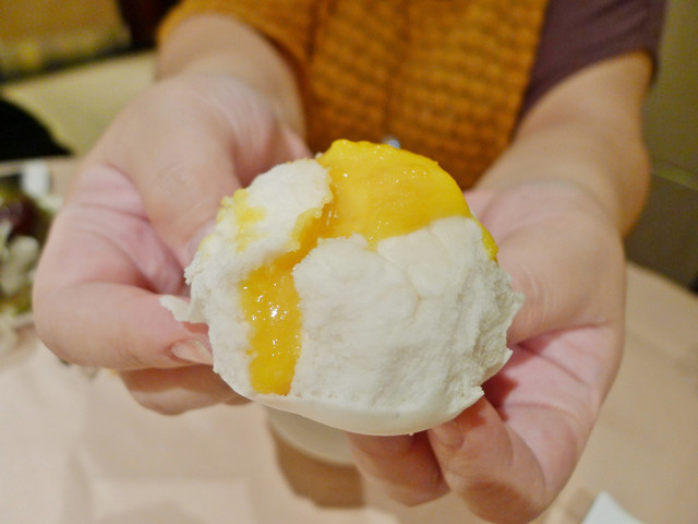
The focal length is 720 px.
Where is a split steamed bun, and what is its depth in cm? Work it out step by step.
Position in the image: (352, 292)
Opposite edges: (195, 255), (506, 328)
Size in the image = sqrt((506 - 195)^2 + (328 - 255)^2) = 319 px
True size ≈ 7.0 cm
Distance from the camera = focal length * true size / size in the image = 720 * 7.0 / 319 = 15.8 cm
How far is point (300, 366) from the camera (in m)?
0.157
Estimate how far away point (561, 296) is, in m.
0.212
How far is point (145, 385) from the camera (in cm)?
21.8
